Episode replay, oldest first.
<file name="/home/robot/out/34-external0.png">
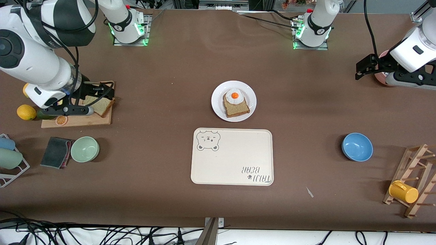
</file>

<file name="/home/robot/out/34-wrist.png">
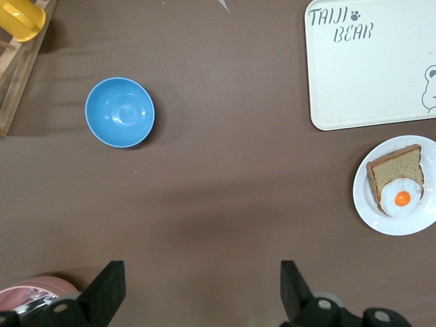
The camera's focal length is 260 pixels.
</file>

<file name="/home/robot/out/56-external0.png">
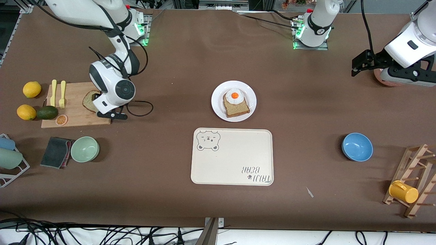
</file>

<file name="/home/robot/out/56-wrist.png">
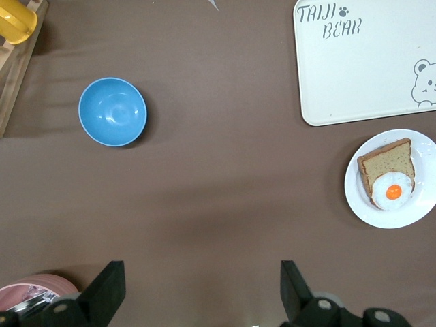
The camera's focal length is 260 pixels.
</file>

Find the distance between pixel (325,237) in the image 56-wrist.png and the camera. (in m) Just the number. 0.624
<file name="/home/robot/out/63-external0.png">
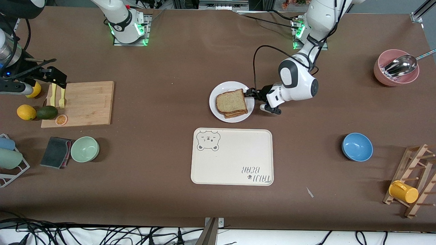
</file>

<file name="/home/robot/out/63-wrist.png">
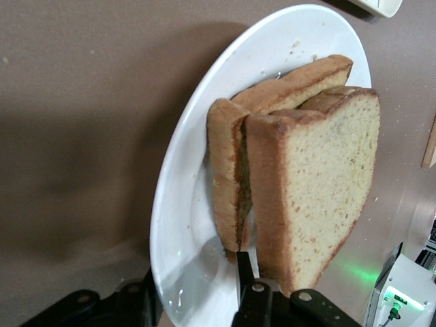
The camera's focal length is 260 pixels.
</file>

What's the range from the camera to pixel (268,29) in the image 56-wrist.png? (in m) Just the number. 0.546
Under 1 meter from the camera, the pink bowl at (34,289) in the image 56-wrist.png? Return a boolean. True
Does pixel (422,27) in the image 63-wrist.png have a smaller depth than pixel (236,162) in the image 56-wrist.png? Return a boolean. True
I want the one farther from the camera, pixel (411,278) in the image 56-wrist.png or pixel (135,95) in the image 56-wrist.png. pixel (411,278) in the image 56-wrist.png
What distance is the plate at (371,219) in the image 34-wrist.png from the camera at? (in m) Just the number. 0.594
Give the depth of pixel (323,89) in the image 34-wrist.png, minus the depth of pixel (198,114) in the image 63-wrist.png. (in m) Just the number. 0.441
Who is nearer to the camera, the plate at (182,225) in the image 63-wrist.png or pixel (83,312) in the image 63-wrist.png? pixel (83,312) in the image 63-wrist.png
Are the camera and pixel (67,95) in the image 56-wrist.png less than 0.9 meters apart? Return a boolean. True
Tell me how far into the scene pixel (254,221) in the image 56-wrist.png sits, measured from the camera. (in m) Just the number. 0.615
